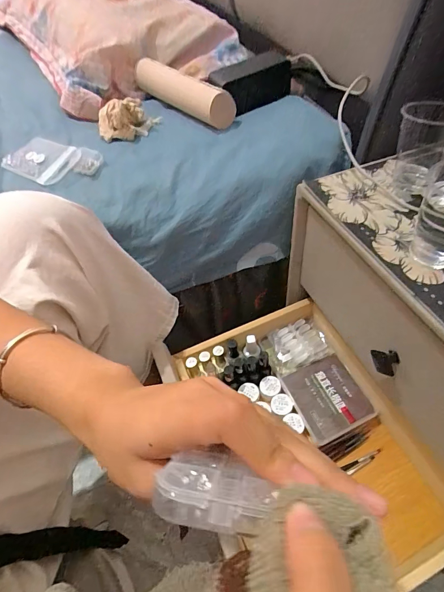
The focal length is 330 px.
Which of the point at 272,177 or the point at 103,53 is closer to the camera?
the point at 272,177

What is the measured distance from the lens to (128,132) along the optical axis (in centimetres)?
52.3

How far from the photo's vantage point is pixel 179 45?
25.86 inches

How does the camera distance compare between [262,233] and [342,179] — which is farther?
[262,233]

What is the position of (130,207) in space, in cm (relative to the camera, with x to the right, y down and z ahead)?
(-11.3, -11.1, 45.8)

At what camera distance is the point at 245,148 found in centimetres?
49.5

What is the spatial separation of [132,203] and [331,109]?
0.405 meters

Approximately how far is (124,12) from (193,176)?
1.329ft

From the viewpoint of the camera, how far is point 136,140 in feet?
1.734

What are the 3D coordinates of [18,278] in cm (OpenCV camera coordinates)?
(-18.4, -1.3, 33.3)

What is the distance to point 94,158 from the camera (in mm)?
498

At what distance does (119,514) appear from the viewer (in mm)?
573

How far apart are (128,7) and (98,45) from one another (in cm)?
17.3

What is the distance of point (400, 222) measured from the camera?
0.350 m

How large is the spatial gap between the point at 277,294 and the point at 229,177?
0.211 metres

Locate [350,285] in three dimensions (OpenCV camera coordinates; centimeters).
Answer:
(16.2, -1.2, 39.6)

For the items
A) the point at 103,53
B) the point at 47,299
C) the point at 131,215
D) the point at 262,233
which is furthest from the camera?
the point at 103,53

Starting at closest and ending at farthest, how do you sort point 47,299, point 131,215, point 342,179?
point 47,299, point 342,179, point 131,215

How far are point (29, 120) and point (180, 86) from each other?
23.4 cm

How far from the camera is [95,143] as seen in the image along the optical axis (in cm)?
52.0

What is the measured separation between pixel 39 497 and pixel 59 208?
300 millimetres

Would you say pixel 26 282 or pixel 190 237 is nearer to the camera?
pixel 26 282

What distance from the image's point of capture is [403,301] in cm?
29.9
